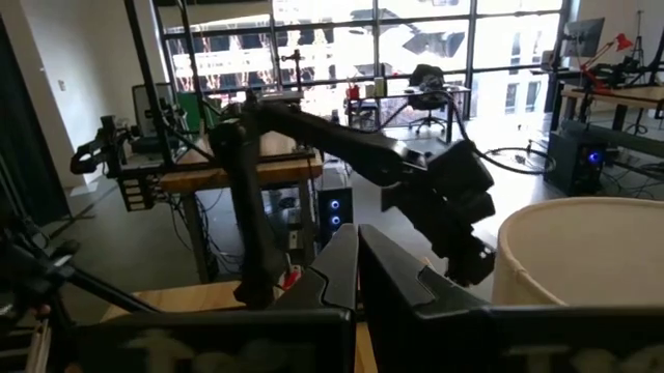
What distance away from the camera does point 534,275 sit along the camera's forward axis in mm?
204

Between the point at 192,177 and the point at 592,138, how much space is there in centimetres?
322.5

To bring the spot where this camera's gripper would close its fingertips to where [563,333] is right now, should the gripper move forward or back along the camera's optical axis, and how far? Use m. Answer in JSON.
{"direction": "back", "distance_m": 0.075}

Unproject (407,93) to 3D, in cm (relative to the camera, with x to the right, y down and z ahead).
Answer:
(107.0, -123.9, 465.3)

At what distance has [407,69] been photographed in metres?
4.66

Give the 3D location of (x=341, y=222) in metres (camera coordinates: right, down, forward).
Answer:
(0.083, 0.268, 2.328)

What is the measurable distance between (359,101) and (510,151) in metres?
2.00

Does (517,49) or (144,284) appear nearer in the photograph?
(144,284)

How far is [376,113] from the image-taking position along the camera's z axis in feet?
15.22

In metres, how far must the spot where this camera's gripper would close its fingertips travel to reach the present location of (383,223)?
2.73

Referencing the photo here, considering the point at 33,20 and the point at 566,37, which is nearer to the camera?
the point at 33,20

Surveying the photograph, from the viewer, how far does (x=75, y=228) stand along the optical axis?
3.07m

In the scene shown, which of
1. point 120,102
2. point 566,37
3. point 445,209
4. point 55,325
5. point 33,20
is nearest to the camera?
point 445,209

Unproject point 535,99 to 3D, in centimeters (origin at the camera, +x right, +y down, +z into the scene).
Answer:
(290.7, -117.6, 471.0)

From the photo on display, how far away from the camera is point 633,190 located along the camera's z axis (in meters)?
2.87

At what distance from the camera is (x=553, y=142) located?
10.507 ft

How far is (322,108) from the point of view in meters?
4.69

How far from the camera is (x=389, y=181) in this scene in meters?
0.47

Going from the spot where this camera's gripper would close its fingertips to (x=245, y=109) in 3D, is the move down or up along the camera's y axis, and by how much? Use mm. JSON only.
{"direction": "up", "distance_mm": 130}

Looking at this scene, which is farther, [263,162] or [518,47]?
[518,47]

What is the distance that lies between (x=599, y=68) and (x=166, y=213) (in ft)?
14.37

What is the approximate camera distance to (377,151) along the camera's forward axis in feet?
1.51

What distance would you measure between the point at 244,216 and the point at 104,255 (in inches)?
103.48

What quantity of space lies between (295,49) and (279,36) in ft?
0.85

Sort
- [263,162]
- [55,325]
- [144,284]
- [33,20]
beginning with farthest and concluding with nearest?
[33,20], [144,284], [263,162], [55,325]

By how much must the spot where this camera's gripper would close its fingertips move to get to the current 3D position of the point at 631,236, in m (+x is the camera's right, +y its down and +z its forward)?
(0.175, 0.015, 0.096)

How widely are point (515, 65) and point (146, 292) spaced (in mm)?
5199
